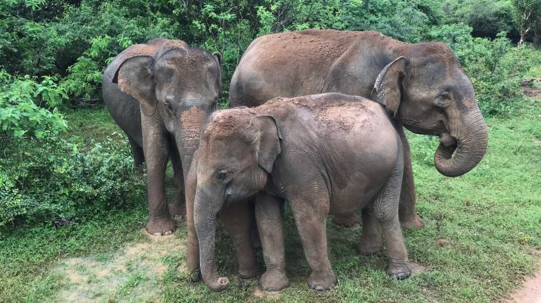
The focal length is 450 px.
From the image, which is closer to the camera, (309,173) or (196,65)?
(309,173)

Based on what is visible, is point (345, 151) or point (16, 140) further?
point (16, 140)

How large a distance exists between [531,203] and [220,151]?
4252 millimetres

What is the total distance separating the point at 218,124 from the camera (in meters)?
3.33

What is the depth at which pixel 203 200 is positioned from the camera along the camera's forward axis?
3.41 m

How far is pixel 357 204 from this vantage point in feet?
12.8

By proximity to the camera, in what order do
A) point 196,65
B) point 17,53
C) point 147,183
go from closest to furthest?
point 196,65
point 147,183
point 17,53

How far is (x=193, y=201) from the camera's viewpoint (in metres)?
3.74

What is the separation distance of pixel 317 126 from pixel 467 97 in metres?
1.41

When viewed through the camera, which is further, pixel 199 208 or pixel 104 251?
pixel 104 251

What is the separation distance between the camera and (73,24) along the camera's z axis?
8859 millimetres

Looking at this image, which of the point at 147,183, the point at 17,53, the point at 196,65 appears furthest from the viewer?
the point at 17,53

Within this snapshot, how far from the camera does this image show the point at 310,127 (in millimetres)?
3686

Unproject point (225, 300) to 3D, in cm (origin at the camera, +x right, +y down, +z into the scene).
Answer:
(-36, 122, 368)

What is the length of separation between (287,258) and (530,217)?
114 inches

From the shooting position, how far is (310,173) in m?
3.62

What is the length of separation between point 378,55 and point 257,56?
1464mm

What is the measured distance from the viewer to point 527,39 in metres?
20.5

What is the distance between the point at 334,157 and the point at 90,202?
3.03 m

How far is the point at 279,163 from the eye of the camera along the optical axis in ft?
11.8

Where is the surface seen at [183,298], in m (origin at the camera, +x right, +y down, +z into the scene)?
(-0.72, 1.22, 3.71)

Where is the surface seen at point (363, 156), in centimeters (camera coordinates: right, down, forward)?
(75, 4, 365)

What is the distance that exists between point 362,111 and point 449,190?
2843 millimetres
